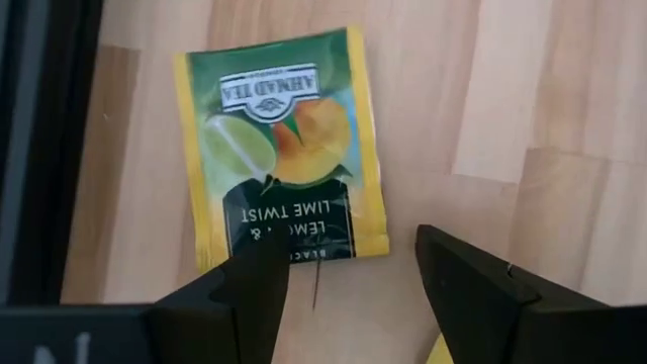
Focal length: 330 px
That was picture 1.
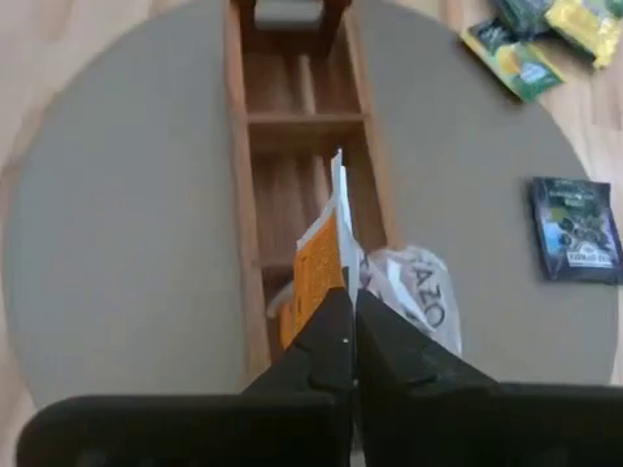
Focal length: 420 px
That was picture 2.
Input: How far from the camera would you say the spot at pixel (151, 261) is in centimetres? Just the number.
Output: 23.1
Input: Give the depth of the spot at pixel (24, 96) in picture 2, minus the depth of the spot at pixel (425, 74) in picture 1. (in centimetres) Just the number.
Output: 14.2
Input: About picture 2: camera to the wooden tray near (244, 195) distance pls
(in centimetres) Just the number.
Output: 20.3
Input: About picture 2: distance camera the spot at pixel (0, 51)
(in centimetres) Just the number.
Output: 25.6
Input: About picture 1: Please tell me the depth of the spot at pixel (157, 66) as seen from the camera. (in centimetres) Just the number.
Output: 11.4
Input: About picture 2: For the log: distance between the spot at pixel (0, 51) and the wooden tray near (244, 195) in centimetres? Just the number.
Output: 19.2
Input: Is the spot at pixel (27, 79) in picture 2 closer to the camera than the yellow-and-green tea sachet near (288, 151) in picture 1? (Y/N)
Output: N
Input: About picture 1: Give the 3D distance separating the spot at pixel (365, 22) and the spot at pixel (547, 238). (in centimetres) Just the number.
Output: 9.3
